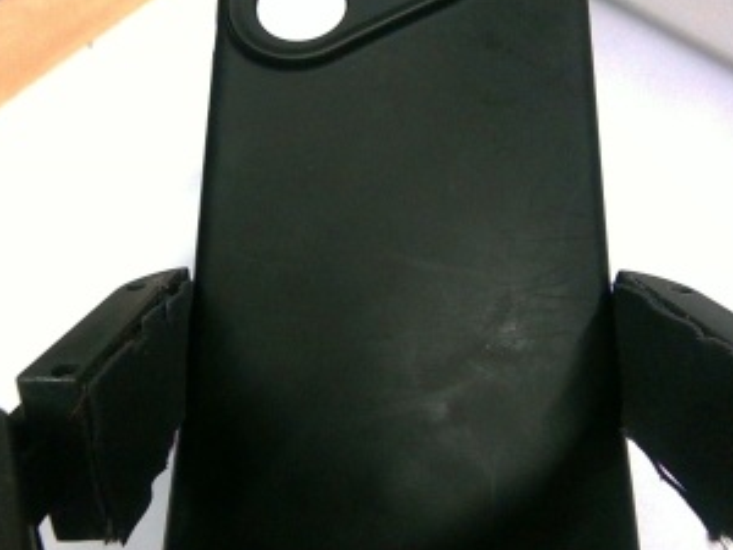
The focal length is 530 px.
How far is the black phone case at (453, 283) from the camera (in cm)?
9.2
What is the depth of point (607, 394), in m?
0.086
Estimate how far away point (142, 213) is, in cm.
19.8
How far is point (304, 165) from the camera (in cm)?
9.8
